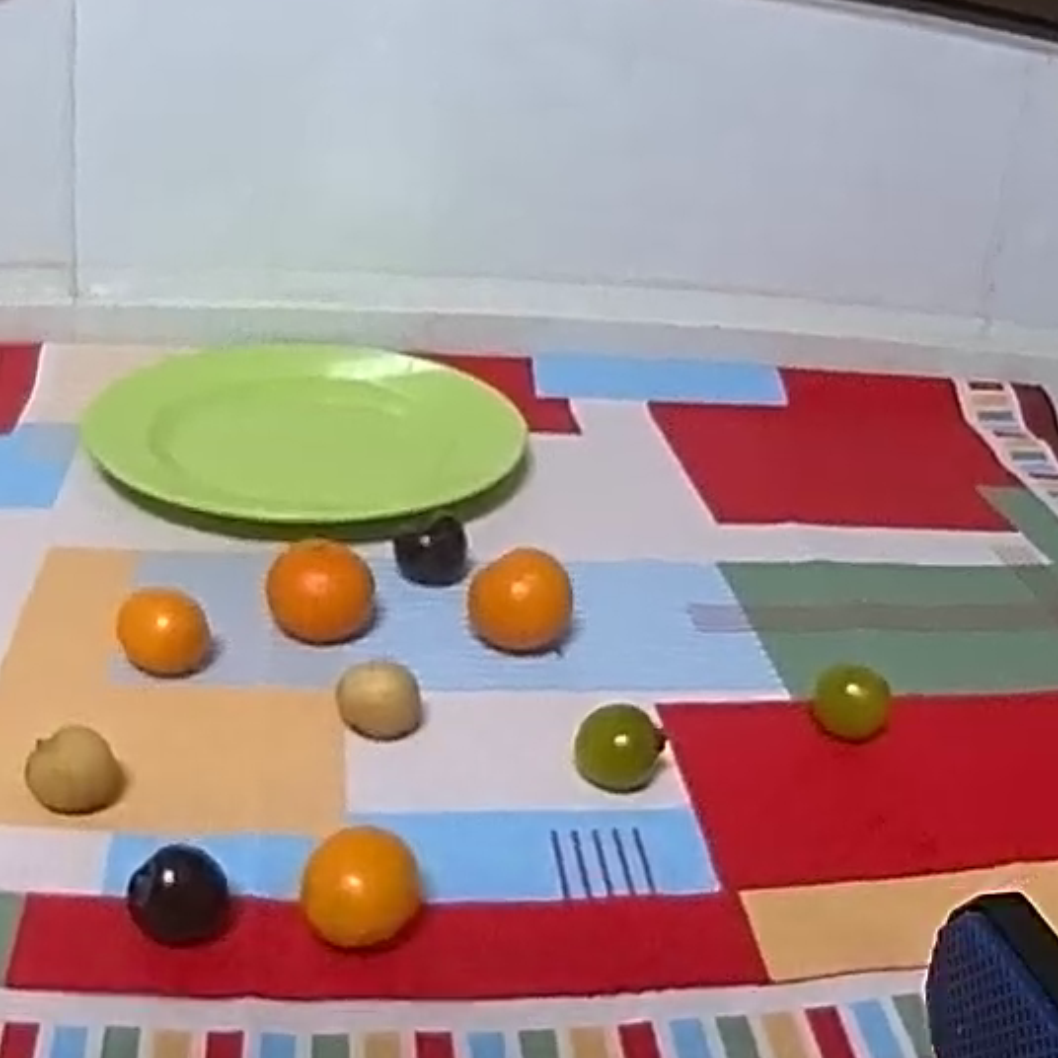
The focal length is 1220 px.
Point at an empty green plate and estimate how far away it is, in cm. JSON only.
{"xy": [308, 437], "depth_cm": 62.1}
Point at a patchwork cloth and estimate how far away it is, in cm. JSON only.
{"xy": [906, 802], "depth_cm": 39.0}
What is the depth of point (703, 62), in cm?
66.0
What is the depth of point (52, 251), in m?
0.685
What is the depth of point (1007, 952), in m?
0.093
